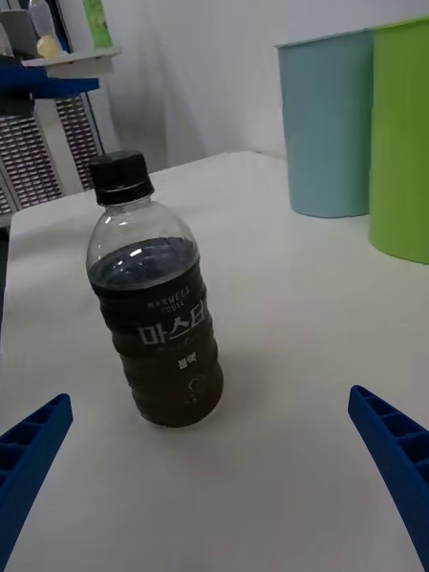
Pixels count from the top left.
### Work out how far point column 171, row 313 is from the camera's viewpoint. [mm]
219 mm

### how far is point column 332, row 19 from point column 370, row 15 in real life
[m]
0.078 m

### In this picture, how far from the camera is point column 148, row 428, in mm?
271 mm

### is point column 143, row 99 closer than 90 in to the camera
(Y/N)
Y

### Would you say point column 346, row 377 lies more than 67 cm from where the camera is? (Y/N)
N

